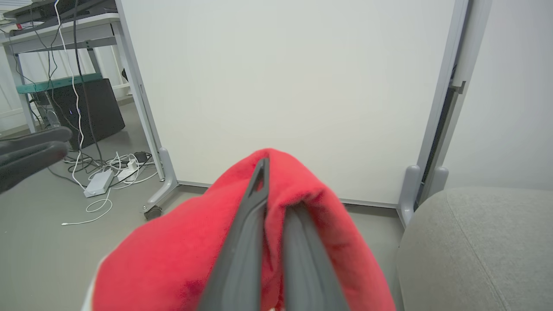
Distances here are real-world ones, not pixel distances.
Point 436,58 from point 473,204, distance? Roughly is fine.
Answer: 0.39 m.
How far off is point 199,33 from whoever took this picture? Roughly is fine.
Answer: 0.65 m.
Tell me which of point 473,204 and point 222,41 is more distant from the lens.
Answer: Point 222,41.
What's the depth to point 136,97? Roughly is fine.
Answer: 0.97 m.
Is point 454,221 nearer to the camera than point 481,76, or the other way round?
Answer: Point 454,221.
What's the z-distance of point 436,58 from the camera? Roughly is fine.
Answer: 0.53 m.
